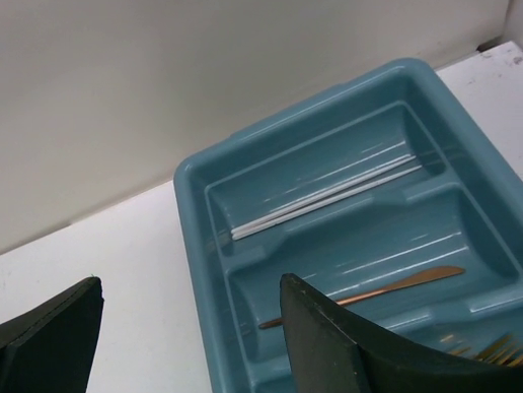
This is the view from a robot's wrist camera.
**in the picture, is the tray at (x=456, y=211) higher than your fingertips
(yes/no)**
yes

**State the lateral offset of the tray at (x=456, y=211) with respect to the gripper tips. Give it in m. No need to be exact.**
right 0.25 m

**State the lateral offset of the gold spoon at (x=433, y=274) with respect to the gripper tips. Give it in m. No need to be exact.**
right 0.23 m

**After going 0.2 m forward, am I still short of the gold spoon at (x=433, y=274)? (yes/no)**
no

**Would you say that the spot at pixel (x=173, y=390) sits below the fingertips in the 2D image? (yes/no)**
yes

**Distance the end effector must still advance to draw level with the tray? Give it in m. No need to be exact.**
0.18 m

